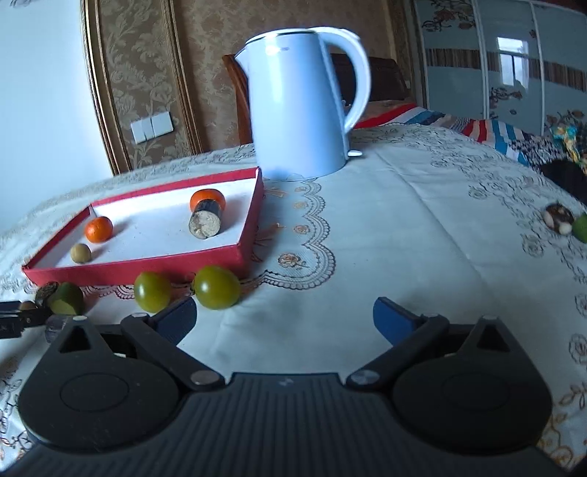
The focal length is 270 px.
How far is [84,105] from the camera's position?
0.765 meters

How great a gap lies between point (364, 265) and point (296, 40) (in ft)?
1.035

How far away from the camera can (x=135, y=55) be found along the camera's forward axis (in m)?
0.808

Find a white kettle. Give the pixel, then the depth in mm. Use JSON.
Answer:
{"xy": [305, 106], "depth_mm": 363}

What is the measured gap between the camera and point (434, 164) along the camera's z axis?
0.385 m

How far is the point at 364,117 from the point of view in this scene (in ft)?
4.312

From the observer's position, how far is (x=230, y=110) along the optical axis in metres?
1.240

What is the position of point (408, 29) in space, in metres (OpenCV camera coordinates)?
(1.364, -2.240, 2.172)

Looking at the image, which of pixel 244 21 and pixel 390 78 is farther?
pixel 390 78

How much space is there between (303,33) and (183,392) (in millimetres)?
415

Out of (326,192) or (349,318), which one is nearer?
(349,318)

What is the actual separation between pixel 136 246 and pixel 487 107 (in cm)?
353.0

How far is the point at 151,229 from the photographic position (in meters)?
0.330

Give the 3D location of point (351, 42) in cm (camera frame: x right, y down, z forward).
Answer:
(9.8, -28.0, 32.5)

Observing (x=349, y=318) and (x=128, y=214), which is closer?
(x=349, y=318)

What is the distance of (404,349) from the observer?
6.7 centimetres

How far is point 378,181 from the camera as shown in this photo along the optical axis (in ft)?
1.155

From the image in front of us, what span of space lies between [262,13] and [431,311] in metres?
1.621
